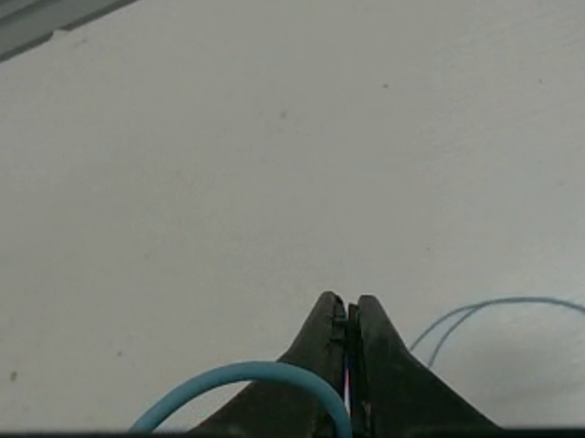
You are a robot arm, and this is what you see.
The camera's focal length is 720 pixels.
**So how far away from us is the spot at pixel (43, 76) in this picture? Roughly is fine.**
Around 0.48 metres.

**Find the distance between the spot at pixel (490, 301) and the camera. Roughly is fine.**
Around 0.35 metres.

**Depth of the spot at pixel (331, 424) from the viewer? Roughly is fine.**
Around 0.08 metres.

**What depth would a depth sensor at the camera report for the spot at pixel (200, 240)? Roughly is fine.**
Around 0.42 metres.

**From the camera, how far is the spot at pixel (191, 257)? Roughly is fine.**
Around 0.42 metres.

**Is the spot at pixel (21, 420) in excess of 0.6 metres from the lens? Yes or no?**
No.

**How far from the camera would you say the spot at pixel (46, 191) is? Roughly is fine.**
Around 0.46 metres.

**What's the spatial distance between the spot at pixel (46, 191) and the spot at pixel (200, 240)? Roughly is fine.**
Around 0.11 metres.

